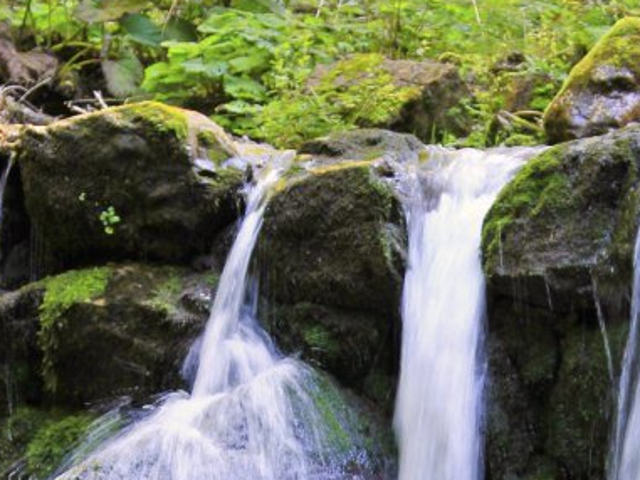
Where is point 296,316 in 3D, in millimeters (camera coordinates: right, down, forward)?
(-83, 276, 5763)

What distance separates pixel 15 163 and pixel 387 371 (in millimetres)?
1725

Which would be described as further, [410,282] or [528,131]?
[528,131]

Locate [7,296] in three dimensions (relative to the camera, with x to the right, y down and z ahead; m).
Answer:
(-1.18, 0.21, 6.10)

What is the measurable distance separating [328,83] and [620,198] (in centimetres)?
270

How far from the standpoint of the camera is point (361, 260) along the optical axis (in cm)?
566

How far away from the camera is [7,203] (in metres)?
6.30

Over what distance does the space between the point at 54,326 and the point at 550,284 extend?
1.86 metres

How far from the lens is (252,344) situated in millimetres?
5709

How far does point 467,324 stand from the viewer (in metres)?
5.48

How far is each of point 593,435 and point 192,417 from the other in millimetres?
1352

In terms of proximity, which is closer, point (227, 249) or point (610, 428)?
point (610, 428)

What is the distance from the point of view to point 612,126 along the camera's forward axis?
6.60 m

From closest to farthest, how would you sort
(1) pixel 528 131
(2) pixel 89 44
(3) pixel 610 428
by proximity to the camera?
(3) pixel 610 428, (1) pixel 528 131, (2) pixel 89 44

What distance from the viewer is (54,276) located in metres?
6.18

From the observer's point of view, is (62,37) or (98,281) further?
(62,37)

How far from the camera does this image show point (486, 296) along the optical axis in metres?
5.47

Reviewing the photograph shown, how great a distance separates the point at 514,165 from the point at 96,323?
1.62 metres

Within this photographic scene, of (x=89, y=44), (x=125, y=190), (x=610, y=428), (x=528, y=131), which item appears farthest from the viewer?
(x=89, y=44)

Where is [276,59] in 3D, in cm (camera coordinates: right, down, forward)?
(-23, -95, 844)

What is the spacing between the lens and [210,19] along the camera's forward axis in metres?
8.80

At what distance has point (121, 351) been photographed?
19.1ft

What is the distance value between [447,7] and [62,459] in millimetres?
4141
